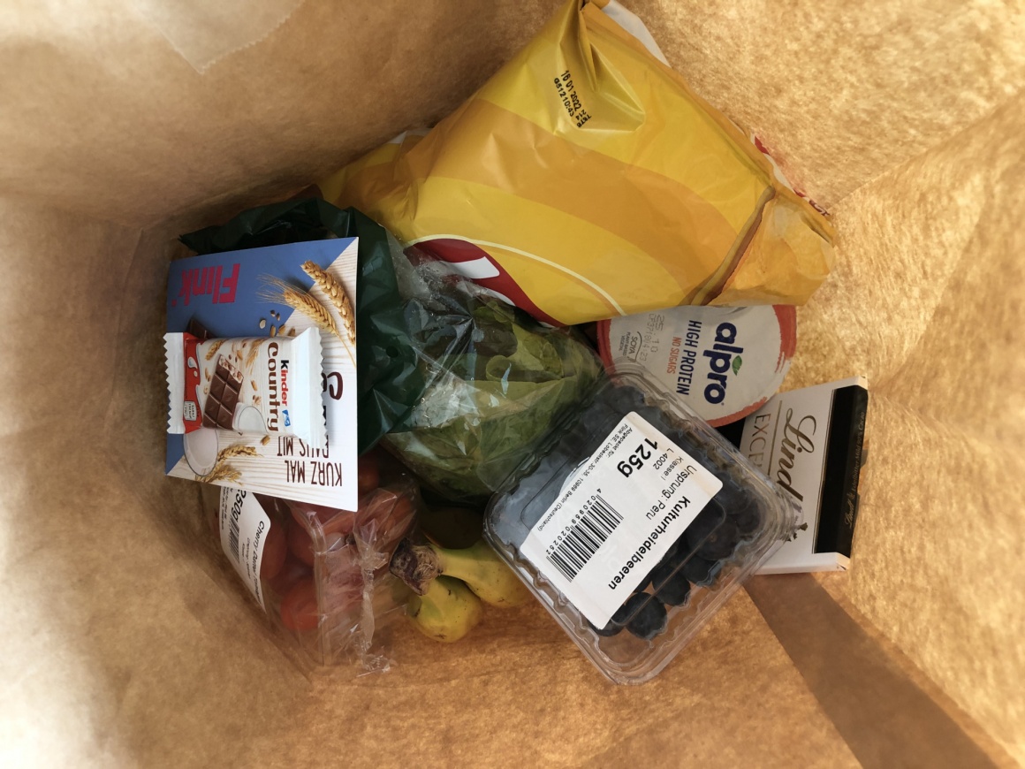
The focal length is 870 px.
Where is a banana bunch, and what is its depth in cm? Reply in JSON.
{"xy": [454, 585], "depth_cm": 51.3}
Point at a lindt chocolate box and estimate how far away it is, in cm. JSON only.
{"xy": [811, 467], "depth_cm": 46.3}
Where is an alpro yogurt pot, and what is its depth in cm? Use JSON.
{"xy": [707, 354], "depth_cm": 53.5}
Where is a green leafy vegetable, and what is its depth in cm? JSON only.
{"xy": [485, 391], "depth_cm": 45.6}
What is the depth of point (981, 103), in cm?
39.6
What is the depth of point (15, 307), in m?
0.386
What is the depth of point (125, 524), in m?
0.422
